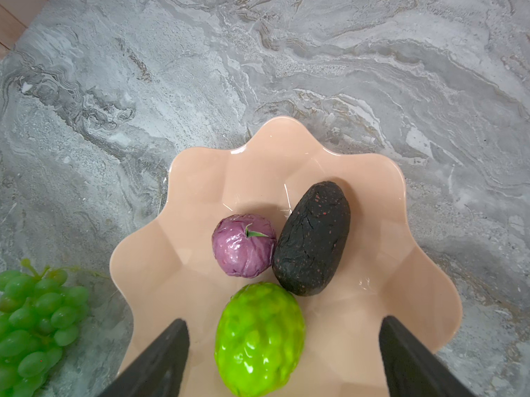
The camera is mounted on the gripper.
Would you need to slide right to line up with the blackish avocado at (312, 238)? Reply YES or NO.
YES

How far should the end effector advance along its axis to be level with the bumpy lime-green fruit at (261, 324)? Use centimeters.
4.2 centimeters

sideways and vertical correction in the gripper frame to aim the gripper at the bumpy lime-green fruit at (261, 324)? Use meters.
left: 0.012 meters, down: 0.053 meters

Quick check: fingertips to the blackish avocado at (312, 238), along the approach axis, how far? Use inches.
3.3 inches

